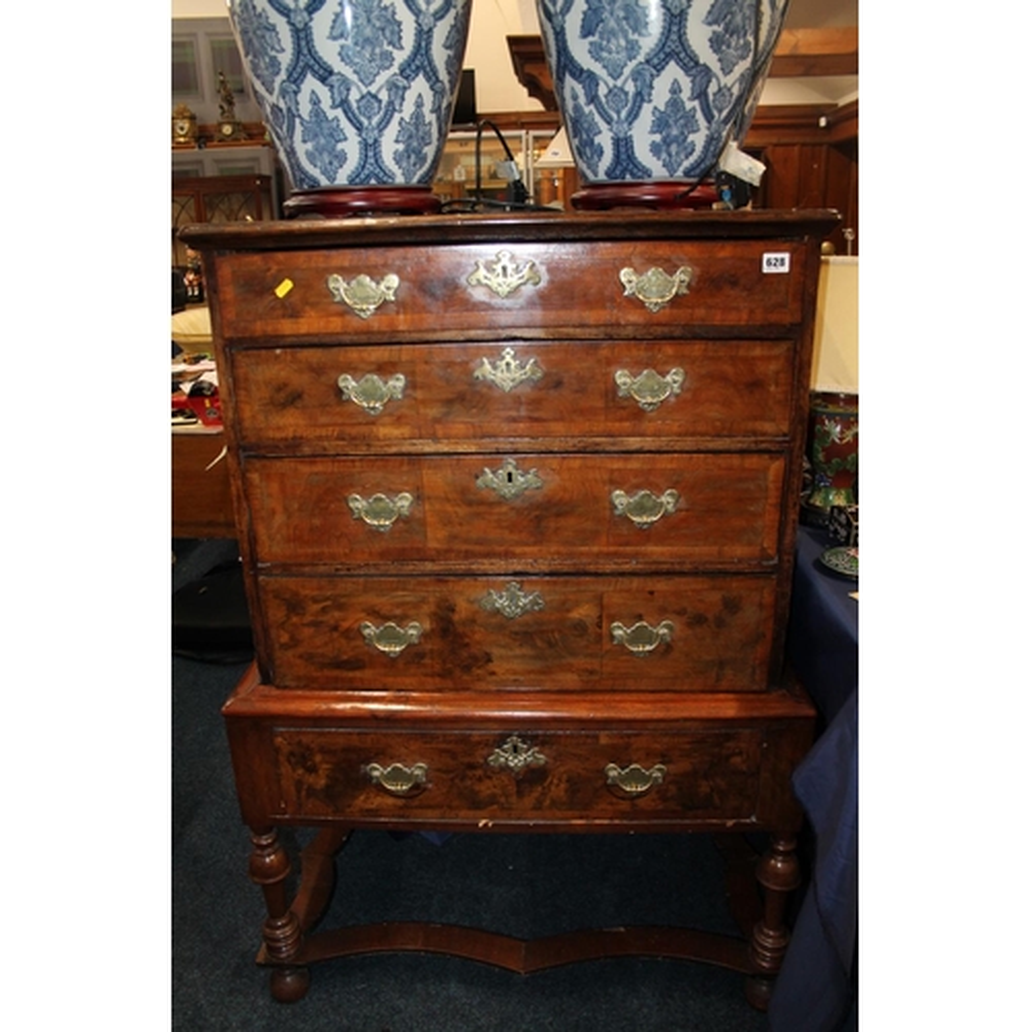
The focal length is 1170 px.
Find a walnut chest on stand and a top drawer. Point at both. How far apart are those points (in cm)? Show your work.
Walnut chest on stand: pixel (517, 545), depth ≈ 194.8 cm
Top drawer: pixel (512, 289), depth ≈ 181.2 cm
Gap in the image plane ≈ 39.9 cm
Depth gap = 194.8 - 181.2 = 13.6 cm
Distance = √(gap in the image plane² + depth gap²) = √(39.9² + 13.6²) = 42.2 cm
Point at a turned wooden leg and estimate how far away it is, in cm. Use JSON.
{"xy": [277, 917], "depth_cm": 223.8}
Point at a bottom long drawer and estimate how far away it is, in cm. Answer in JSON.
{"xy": [519, 632], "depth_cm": 199.7}
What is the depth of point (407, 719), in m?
2.028
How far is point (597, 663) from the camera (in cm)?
201.4
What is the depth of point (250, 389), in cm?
189.1
